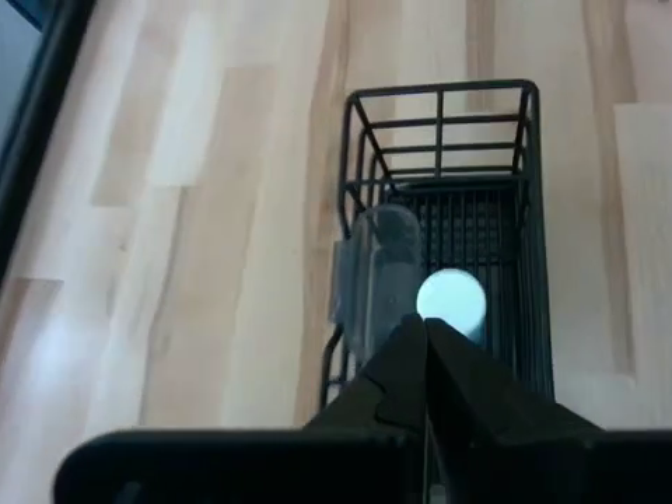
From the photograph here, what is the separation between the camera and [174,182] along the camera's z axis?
16.33 inches

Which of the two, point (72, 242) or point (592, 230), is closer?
point (592, 230)

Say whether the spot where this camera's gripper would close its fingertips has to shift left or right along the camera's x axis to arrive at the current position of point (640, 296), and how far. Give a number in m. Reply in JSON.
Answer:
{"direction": "right", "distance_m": 0.169}

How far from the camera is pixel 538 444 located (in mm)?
45

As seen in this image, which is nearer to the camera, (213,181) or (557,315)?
(557,315)

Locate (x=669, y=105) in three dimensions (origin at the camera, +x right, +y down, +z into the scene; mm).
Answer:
(245, -108, 308)

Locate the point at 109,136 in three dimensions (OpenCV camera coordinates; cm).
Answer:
(-21.4, -11.0, 45.5)

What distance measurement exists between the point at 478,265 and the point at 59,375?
326 mm

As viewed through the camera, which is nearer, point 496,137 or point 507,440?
point 507,440

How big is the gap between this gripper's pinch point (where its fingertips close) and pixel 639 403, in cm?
21.7

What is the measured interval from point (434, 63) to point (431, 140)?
0.276ft

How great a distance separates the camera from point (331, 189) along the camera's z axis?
1.194ft

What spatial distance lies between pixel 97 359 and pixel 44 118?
22.1cm

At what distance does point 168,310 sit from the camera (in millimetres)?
365

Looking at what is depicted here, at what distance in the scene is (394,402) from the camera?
0.209 ft

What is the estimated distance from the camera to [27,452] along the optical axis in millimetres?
348

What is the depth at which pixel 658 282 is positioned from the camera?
264 mm

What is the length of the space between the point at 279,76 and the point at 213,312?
0.751 feet

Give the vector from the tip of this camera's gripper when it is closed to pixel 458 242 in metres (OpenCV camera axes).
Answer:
(0.062, -0.026, 0.192)

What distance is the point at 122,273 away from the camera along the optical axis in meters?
0.390

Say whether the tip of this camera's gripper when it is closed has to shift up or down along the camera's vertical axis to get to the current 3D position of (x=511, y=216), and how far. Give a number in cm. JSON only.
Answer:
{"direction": "up", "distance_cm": 4.4}

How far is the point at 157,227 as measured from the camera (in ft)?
1.311

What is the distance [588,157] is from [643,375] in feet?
0.508

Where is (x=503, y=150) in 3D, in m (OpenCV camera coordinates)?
(0.124, -0.075, 0.325)

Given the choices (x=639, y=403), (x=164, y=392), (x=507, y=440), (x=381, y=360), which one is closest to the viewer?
(x=507, y=440)

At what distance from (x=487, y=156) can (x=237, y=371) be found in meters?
0.240

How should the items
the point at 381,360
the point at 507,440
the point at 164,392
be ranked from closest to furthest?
the point at 507,440 < the point at 381,360 < the point at 164,392
